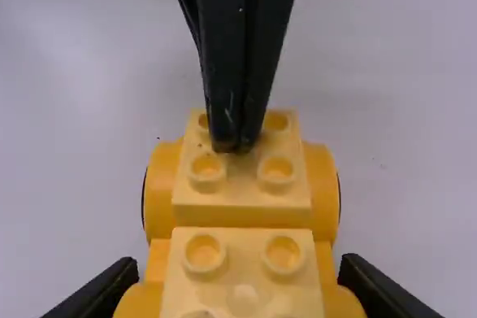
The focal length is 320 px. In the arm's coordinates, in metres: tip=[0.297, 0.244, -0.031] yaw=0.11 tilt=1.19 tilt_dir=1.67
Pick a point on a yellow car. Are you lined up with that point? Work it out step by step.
Yellow car: pixel (241, 211)
Going straight down, the gripper lands at: (240, 273)
Gap right in the picture ≈ -0.001 m
Gap up in the picture ≈ 0.002 m
Picture right, in the arm's axes = (cos(yaw), sin(yaw)) = (cos(0.11), sin(0.11)) = (0.994, 0.110)
Picture up, in the arm's axes = (-sin(yaw), cos(yaw)) = (-0.110, 0.994)
Move = gap right * picture right + gap up * picture up = -0.001 * (0.994, 0.110) + 0.002 * (-0.110, 0.994) = (-0.001, 0.002) m
Goal = tip + move = (0.297, 0.244) + (-0.001, 0.002) = (0.296, 0.246) m
Distance to move = sqrt((-0.001)^2 + 0.002^2) = 0.002 m
Lined up (within 0.02 m)? 0.002 < 0.02, so yes
